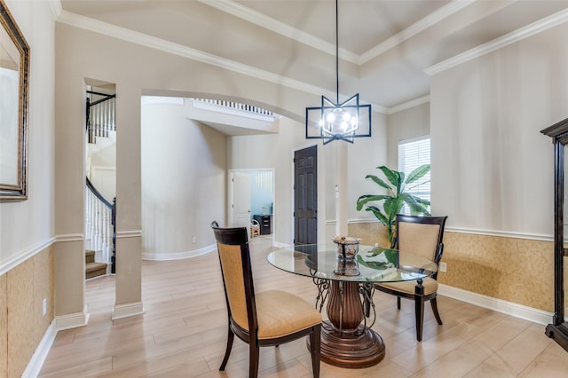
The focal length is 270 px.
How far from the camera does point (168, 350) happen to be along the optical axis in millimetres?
2160

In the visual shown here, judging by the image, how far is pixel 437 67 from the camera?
3500 mm

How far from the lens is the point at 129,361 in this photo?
6.62 ft

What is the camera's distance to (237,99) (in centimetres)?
352

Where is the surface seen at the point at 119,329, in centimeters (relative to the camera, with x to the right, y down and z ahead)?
(-151, 129, 250)

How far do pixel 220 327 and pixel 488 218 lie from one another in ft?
10.1

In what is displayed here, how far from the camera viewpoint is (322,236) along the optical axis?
5078mm

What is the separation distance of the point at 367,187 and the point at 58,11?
4.58 meters

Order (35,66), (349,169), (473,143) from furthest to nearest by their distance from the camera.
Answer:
(349,169) → (473,143) → (35,66)

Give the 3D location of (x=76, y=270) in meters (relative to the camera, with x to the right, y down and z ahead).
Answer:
(-1.95, 0.76, 2.56)

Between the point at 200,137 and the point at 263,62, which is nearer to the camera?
the point at 263,62

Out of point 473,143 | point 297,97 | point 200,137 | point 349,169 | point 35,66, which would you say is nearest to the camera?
point 35,66

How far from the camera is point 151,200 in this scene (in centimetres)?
562

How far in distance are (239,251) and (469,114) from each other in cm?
320

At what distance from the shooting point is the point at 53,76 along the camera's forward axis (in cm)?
247

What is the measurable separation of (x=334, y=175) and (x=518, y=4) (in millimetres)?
2976

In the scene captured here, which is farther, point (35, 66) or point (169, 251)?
point (169, 251)

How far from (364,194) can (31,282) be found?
14.4ft

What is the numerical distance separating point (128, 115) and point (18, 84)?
3.84 ft

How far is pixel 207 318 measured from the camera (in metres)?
2.77

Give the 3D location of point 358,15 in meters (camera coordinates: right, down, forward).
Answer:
(0.81, -1.88, 2.96)

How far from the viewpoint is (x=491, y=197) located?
302 centimetres

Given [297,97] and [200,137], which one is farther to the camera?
[200,137]
